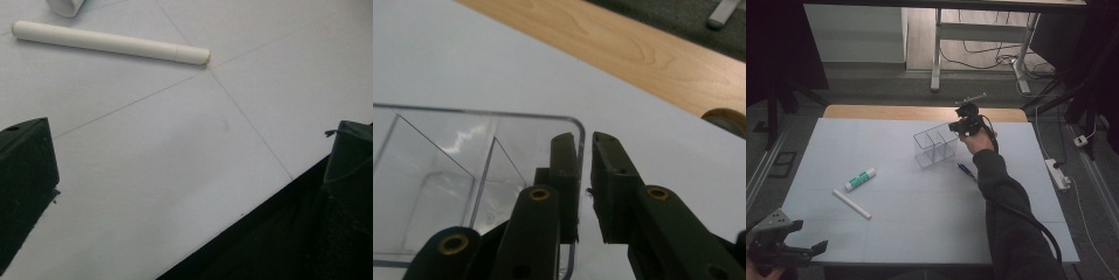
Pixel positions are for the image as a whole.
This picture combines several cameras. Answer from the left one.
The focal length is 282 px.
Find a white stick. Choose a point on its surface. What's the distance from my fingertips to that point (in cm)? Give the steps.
Where the fingertips would meet: at (184, 143), depth: about 10.8 cm
White stick: at (111, 43), depth: about 20.9 cm
Ahead = object depth - fingertip depth = 20.9 - 10.8 = 10.1 cm
Right of the fingertips: about -5.0 cm
Down from the fingertips: about -7.9 cm
Total distance = sqrt(ahead^2 + right^2 + down^2) = sqrt(10.1^2 + (-5.0)^2 + (-7.9)^2) = 13.8 cm
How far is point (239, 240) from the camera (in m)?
0.228
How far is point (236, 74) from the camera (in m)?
0.231
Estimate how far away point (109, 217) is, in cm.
16.8
